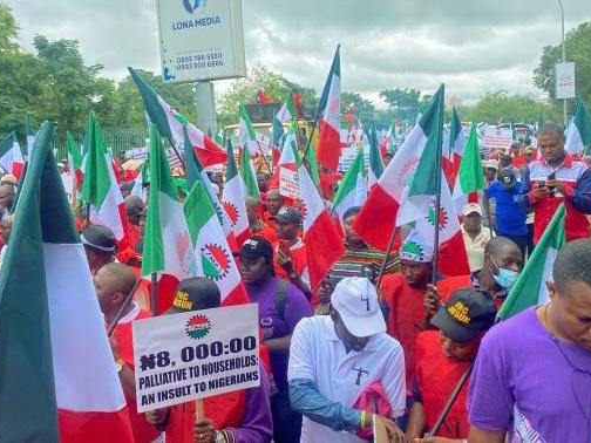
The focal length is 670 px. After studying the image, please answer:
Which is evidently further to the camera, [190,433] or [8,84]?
[8,84]

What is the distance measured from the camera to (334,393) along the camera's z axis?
3.05 meters

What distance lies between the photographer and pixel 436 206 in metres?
4.15

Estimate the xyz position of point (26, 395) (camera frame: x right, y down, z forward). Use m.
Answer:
(-0.61, 0.39, 1.52)

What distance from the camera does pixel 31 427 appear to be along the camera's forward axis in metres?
1.52

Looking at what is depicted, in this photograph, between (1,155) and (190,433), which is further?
(1,155)

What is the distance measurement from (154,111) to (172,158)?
69.8 inches

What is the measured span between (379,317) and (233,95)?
49909 millimetres

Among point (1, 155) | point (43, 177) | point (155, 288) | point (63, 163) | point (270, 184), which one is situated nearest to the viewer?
point (43, 177)

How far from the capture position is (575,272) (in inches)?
73.8

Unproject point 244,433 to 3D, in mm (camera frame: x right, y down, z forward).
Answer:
(-227, 940, 2987)

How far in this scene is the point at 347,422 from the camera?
9.39ft

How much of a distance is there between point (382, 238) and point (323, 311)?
2.17ft

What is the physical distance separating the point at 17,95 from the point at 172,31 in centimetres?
1036

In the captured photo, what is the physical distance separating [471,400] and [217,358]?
115cm

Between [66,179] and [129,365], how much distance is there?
6.56 meters

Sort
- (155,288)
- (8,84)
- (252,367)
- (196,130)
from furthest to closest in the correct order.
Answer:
(8,84)
(196,130)
(155,288)
(252,367)

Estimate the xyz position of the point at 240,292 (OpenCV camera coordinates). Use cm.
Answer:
(-32, 42, 393)

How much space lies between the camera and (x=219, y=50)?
63.0 feet

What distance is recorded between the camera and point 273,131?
12.3 metres

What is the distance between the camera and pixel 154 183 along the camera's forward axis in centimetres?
375

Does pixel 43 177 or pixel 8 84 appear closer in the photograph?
pixel 43 177

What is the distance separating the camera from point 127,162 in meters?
15.5
